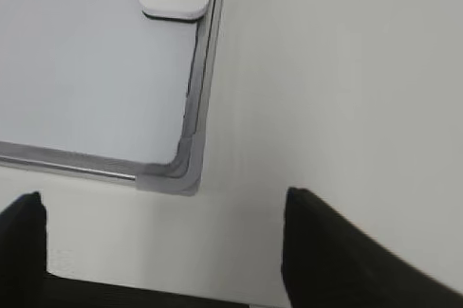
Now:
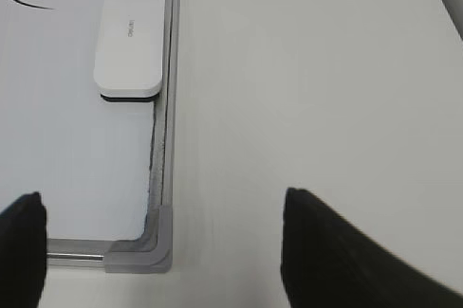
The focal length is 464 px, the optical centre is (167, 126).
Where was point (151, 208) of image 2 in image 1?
[185, 134]
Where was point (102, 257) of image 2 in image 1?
[135, 178]
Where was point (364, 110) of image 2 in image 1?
[416, 51]
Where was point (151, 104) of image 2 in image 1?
[194, 26]
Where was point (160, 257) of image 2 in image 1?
[188, 184]
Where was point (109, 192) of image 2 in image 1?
[145, 115]
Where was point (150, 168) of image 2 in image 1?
[187, 93]
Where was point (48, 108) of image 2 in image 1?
[90, 20]
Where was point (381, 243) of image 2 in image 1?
[403, 190]
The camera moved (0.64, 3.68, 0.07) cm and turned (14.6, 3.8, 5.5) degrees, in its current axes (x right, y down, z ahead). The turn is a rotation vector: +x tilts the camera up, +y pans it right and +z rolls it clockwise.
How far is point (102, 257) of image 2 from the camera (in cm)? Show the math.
Match in image 1: (135, 178)
Lens distortion: small
With the camera's turn undone = (135, 178) rotated by (-14.6, -3.8, -5.5) degrees = (112, 309)
Disparity in y = 309 − 257 = 52 px
Pixels from centre = 309 − 126 = 183 px
Depth = (focal length × move down − pixels from centre × move ahead) / disparity = (464 × 3.68 − 183 × 0.07) / 52 = (1707.52 − 12.81) / 52 = 1694.71 / 52 = 32.6 cm
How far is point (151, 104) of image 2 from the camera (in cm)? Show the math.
Match in image 1: (194, 26)
Lens distortion: small
With the camera's turn undone = (194, 26) rotated by (-14.6, -3.8, -5.5) degrees = (159, 145)
Disparity in y = 145 − 104 = 41 px
Pixels from centre = 145 − 126 = 19 px
Depth = (focal length × move down − pixels from centre × move ahead) / disparity = (464 × 3.68 − 19 × 0.07) / 41 = (1707.52 − 1.33) / 41 = 1706.19 / 41 = 41.6 cm
